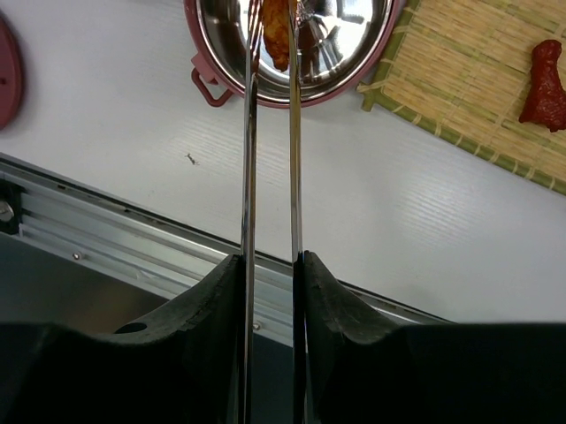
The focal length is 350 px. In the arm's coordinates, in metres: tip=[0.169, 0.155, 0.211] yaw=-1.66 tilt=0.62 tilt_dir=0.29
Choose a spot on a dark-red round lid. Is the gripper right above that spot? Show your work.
Dark-red round lid: at (6, 87)
Going straight down, the gripper lands at: (331, 174)
Gap right in the image ≈ -0.339 m
Gap up in the image ≈ 0.085 m
Image right, in the arm's axes = (cos(yaw), sin(yaw)) = (cos(-1.66), sin(-1.66)) = (-0.089, -0.996)
Image up, in the arm's axes = (-sin(yaw), cos(yaw)) = (0.996, -0.089)
Move = gap right × image right + gap up × image up = -0.339 × (-0.089, -0.996) + 0.085 × (0.996, -0.089) = (0.115, 0.330) m
New position = tip + move = (0.169, 0.155) + (0.115, 0.330) = (0.284, 0.485) m
Length of the move = √(0.115² + 0.330²) = 0.349 m
Lined up (within 0.02 m)? 0.349 ≥ 0.02, so no
